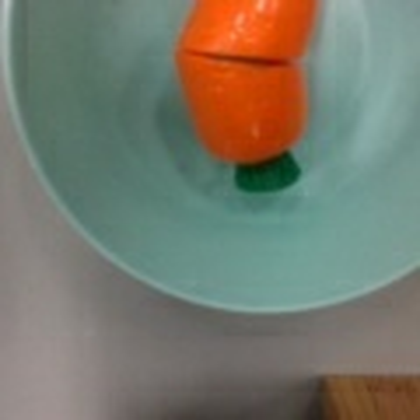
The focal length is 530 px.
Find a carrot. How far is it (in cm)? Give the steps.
Location: (264, 29)
Edge pixels: (187, 31), (309, 31)
Size in pixels = 309 - 187 = 122 px
Real size ~ 3.2 cm
Distance from the camera = focal length * real size / size in pixels = 530 * 3.2 / 122 = 13.9 cm
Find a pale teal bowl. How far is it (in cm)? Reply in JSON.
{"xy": [99, 106], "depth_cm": 15.9}
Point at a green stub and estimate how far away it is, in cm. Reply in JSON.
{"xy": [281, 173], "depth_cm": 16.1}
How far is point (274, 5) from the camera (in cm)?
13.2
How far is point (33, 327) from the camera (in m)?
0.206
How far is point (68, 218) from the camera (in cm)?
13.5
